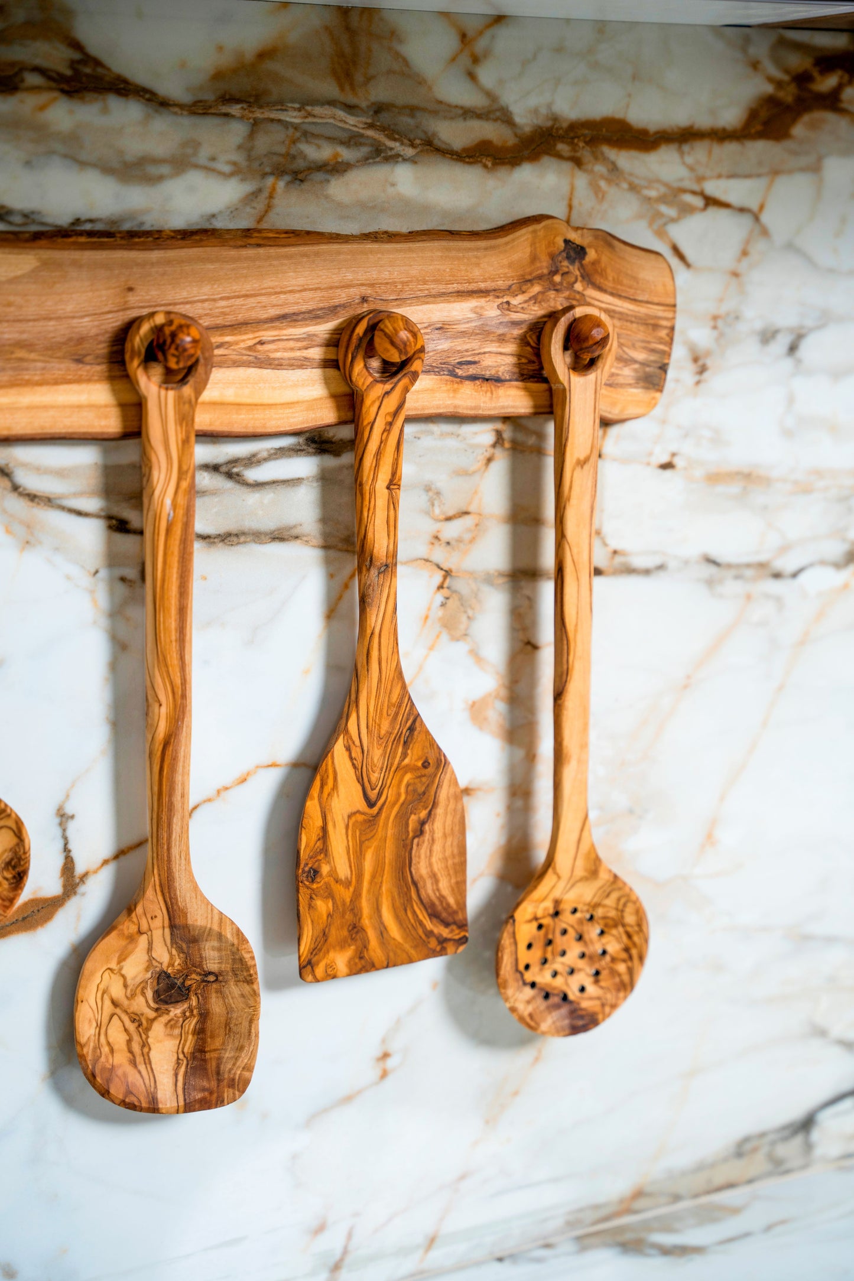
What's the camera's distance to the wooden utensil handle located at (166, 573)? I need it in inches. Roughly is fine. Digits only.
19
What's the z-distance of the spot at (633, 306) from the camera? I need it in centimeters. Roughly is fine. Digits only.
56
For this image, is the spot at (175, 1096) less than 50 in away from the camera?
yes
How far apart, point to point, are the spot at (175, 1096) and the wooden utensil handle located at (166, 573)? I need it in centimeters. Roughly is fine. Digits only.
23
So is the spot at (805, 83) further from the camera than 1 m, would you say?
no
